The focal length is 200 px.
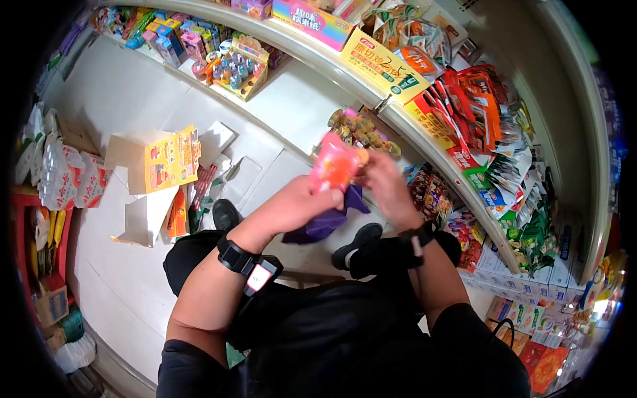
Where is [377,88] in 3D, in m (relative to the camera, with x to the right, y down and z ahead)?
(0.104, -0.218, 0.336)

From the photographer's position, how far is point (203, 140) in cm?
74.8

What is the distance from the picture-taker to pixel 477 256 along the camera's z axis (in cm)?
80.1

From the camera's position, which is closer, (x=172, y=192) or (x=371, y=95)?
(x=371, y=95)

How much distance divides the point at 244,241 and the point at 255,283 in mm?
61

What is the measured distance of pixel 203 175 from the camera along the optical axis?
747 mm

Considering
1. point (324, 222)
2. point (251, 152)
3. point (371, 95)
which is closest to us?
point (324, 222)

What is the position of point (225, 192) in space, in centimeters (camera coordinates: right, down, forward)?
(-40.8, -4.2, 78.6)

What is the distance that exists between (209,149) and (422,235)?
82.3 cm

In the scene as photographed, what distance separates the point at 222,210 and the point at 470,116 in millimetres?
811

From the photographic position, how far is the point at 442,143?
36.7cm

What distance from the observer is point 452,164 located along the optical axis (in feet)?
1.264

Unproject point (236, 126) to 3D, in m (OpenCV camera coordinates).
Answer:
(-0.396, -0.350, 0.826)

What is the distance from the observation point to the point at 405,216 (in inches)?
14.11

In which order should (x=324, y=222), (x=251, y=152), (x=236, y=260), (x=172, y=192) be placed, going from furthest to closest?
(x=251, y=152) → (x=172, y=192) → (x=324, y=222) → (x=236, y=260)

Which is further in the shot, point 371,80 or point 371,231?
point 371,231

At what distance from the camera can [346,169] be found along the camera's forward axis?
0.270 metres

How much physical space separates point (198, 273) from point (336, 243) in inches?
28.60

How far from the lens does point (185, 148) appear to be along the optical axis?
2.042 ft

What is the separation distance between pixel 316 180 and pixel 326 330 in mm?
219

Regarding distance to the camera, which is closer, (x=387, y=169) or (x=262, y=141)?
(x=387, y=169)

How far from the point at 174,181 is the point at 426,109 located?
0.831 m

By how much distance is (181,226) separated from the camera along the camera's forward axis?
68.6cm
